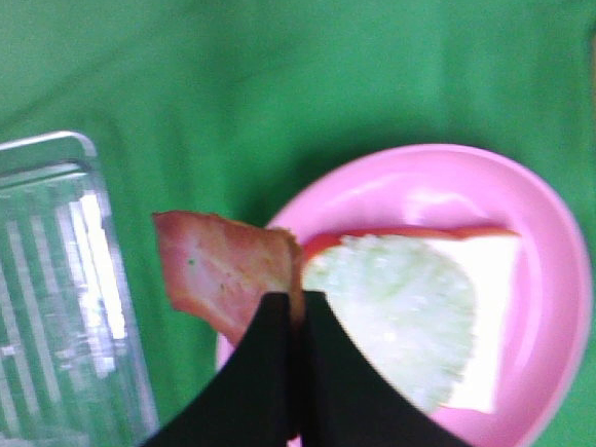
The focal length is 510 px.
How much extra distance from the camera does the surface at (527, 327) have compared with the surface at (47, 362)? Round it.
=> 6 centimeters
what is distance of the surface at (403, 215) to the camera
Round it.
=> 29 centimeters
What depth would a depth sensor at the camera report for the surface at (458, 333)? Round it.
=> 30 centimeters
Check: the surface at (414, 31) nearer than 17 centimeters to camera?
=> no
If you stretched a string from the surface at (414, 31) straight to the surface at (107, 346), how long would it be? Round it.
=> 24 centimeters
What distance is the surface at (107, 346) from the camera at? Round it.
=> 27 centimeters
